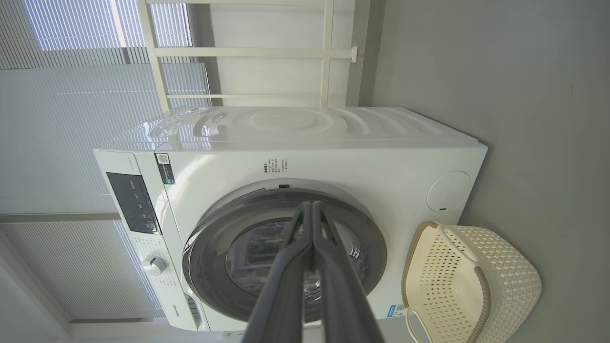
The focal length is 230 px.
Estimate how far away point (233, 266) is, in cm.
53.0
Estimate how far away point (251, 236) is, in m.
0.485
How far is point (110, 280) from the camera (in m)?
1.526
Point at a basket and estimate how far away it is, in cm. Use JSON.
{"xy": [486, 266], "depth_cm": 35.5}
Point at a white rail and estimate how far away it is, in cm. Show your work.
Location: (325, 54)
Endpoints: (148, 56), (356, 56)
Size in the image = 356 - 148 = 208 px
Real size ≈ 81.7 cm
Depth = focal length * real size / size in the image = 230 * 81.7 / 208 = 90.3 cm
